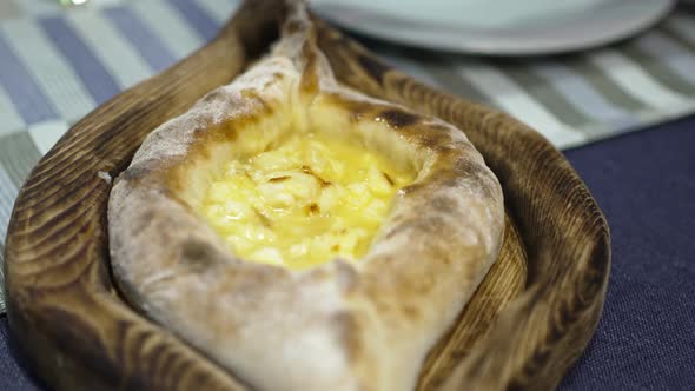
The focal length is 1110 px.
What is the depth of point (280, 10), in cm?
60.9
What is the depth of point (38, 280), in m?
0.434
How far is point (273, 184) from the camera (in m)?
0.478
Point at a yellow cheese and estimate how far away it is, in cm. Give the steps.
Location: (303, 203)
Edge pixels: (204, 214), (411, 181)
Size in the image = sqrt((411 - 204)^2 + (214 - 181)^2) = 210 px
Actual size: about 9.0 cm
Distance from the camera = focal length * actual size / size in the image = 1110 * 9.0 / 210 = 47.6 cm
